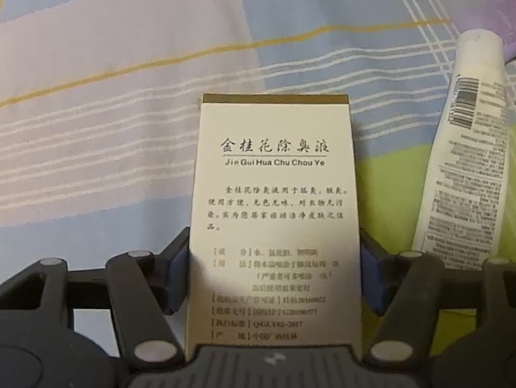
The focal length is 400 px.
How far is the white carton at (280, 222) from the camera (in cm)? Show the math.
True size ≈ 5.6 cm
Endpoints: (190, 220), (358, 224)
Size in the image = √((358 - 190)² + (224 - 220)²) = 168 px
Distance = focal length × true size / size in the image = 400 × 5.6 / 168 = 13.3 cm
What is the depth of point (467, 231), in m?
0.16
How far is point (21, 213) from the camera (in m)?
0.17
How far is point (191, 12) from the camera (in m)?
0.22
